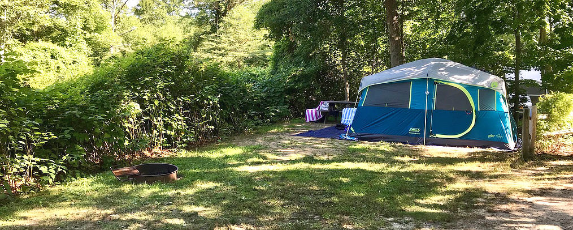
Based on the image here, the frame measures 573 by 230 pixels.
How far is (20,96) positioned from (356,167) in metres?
3.79

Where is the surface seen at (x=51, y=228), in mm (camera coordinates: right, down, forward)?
(-1717, 826, 2688)

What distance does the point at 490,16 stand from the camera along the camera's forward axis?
253 inches

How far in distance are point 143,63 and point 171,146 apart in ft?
4.52

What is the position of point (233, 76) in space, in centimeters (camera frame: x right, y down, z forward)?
(-127, -93, 888)

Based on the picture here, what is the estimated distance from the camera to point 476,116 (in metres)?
6.27

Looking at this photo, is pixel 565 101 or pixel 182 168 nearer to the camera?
pixel 182 168

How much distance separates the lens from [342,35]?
12.0 metres

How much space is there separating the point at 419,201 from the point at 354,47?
31.2ft

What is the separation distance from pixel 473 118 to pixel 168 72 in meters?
5.20

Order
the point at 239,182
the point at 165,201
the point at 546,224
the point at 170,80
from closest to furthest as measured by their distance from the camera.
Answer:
1. the point at 546,224
2. the point at 165,201
3. the point at 239,182
4. the point at 170,80

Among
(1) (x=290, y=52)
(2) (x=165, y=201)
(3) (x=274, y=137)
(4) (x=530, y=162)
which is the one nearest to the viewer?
(2) (x=165, y=201)

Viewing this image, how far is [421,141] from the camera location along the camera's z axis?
662cm

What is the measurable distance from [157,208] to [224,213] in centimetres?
61

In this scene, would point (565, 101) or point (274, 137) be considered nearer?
point (565, 101)

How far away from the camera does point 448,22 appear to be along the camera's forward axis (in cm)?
1125

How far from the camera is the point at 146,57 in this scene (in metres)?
5.88

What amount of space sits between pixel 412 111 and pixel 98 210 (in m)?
5.40

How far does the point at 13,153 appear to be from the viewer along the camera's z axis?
3.69 metres

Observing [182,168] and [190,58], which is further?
[190,58]

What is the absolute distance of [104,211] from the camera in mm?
3070

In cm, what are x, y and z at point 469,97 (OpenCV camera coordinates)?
(316, -31, 637)

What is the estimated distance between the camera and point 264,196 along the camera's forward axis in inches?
137
